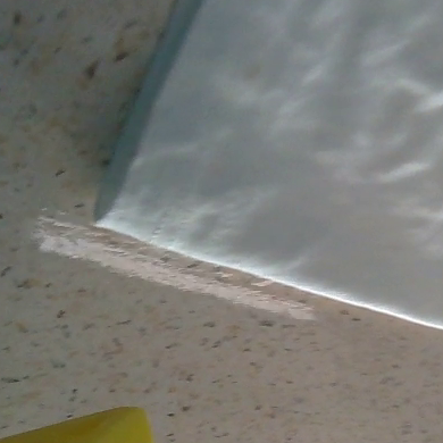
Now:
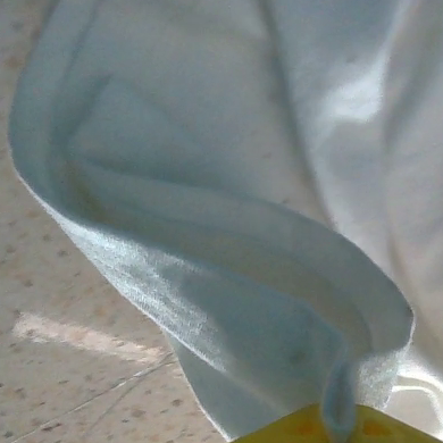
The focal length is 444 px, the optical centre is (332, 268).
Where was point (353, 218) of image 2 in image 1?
out of view
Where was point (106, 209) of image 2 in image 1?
out of view
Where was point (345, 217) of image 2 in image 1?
out of view
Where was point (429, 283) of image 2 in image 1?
out of view
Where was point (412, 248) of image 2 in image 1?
out of view
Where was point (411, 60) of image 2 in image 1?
out of view
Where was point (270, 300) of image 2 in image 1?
out of view
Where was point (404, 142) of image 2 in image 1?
out of view
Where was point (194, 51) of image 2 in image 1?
out of view
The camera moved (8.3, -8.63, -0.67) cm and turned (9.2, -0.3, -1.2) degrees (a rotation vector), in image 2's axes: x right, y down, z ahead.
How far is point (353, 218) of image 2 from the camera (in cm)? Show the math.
In image 1: out of view, so can't triangulate
Estimated depth ≈ 16.0 cm
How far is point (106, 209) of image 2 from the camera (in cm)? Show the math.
In image 1: out of view, so can't triangulate
Estimated depth ≈ 12.9 cm
